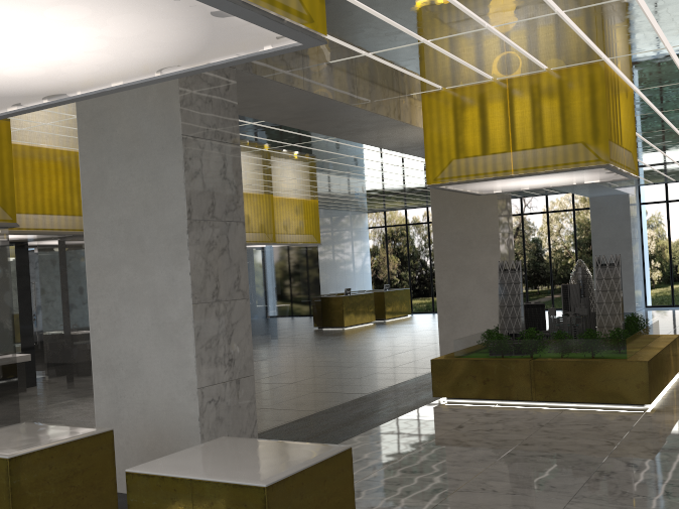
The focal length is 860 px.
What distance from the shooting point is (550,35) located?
13786mm

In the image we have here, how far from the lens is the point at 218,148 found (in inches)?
425

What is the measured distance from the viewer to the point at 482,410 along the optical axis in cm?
1638

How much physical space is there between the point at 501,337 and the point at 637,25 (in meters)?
6.34

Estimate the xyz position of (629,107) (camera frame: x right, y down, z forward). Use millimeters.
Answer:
(5363, -2795, 18439)

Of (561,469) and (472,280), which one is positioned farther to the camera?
(472,280)

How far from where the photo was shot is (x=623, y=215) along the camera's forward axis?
142ft

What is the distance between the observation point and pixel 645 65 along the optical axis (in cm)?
1670

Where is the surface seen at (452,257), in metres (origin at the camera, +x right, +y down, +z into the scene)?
(2.74, 0.09, 23.10)

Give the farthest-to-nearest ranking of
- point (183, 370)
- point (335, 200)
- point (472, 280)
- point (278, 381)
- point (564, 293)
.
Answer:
point (335, 200) → point (472, 280) → point (278, 381) → point (564, 293) → point (183, 370)

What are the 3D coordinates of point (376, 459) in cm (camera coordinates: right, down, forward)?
(47, 286, 1238)

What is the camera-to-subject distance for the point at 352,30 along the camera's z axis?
40.0 feet

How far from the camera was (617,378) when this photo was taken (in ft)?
53.3

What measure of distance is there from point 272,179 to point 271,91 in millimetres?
17036

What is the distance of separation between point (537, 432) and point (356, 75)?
6.38m

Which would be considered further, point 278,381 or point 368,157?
point 368,157

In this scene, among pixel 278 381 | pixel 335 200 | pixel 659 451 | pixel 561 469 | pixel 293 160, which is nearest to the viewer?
pixel 561 469

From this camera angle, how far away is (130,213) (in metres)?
10.4

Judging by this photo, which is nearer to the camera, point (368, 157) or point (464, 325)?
point (464, 325)

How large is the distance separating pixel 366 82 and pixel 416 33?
2723mm

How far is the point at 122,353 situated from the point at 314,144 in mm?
12882

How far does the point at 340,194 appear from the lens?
37632 mm

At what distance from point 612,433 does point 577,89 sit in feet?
19.3
